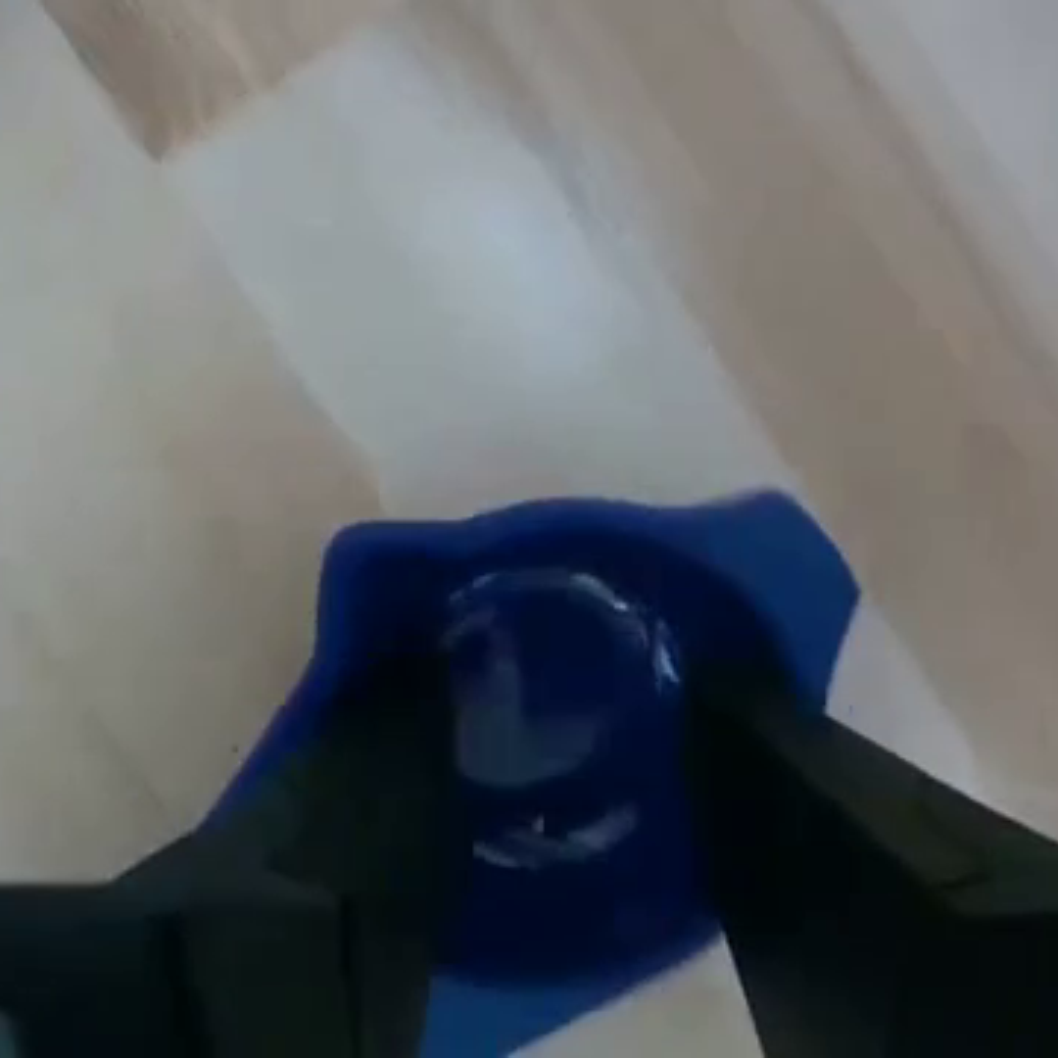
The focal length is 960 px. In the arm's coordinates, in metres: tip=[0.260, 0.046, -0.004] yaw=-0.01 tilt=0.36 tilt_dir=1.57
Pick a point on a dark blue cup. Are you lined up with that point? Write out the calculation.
Dark blue cup: at (559, 733)
Where the gripper would land: (577, 696)
Error right in the image ≈ -0.003 m
Error up in the image ≈ -0.002 m
Image right, in the arm's axes = (cos(yaw), sin(yaw)) = (cos(-0.01), sin(-0.01)) = (1.000, -0.010)
Image up, in the arm's axes = (-sin(yaw), cos(yaw)) = (0.010, 1.000)
Move = error right · image right + error up · image up = -0.003 · (1.000, -0.010) + (-0.002) · (0.010, 1.000) = (-0.003, -0.002) m
Goal = tip + move = (0.260, 0.046) + (-0.003, -0.002) = (0.257, 0.044) m
Length of the move = √((-0.003)² + (-0.002)²) = 0.004 m
Lined up (within 0.02 m)? 0.004 < 0.02, so yes
